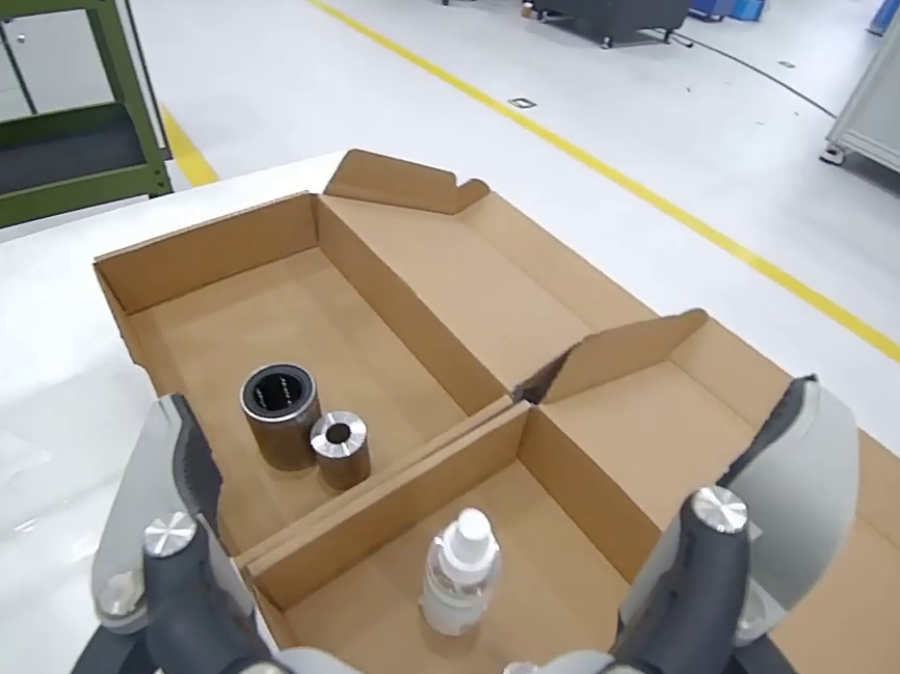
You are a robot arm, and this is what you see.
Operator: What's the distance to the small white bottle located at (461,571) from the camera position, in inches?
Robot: 9 inches
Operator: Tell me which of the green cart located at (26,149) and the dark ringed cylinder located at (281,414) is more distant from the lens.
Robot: the green cart
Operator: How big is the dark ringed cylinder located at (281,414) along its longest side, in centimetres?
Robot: 8 centimetres
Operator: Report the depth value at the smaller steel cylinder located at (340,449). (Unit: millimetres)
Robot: 337 millimetres
